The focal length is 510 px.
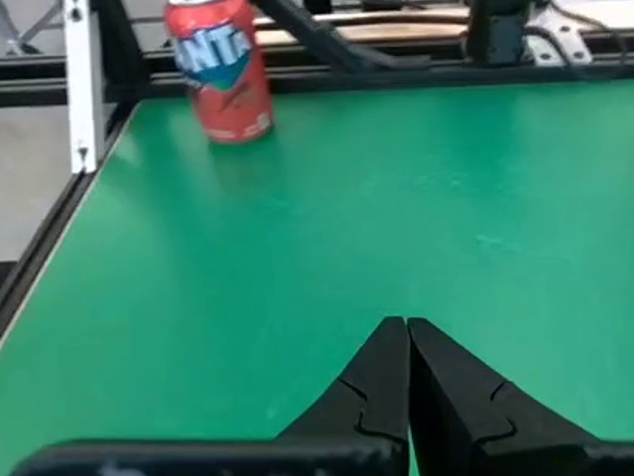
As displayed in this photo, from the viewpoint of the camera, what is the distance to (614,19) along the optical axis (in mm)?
509

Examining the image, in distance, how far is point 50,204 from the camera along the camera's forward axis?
0.424m

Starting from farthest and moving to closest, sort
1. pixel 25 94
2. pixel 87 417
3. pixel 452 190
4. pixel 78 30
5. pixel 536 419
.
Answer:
1. pixel 25 94
2. pixel 78 30
3. pixel 452 190
4. pixel 87 417
5. pixel 536 419

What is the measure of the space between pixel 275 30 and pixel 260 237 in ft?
0.957

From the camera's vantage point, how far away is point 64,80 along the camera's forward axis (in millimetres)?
534

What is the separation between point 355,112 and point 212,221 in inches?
6.66

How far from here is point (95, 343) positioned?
323 mm

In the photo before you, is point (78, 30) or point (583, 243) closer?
point (583, 243)

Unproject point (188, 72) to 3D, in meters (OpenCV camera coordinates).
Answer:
(-0.097, -0.126, 0.397)

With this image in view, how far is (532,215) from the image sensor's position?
0.348 meters

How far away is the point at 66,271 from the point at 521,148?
358 mm

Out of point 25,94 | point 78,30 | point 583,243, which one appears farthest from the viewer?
point 25,94

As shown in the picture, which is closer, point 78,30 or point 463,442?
point 463,442

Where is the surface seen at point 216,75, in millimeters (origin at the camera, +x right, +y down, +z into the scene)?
(-75, -123, 392)

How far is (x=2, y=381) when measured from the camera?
12.30 inches

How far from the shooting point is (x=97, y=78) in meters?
0.457

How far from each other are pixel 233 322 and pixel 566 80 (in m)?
0.374

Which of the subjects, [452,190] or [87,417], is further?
[452,190]

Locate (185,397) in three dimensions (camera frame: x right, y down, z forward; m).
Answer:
(-0.074, 0.090, 0.288)

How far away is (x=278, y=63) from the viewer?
1.680ft

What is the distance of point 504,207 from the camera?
357 mm

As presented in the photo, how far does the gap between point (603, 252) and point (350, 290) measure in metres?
0.170

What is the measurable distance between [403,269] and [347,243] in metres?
0.045
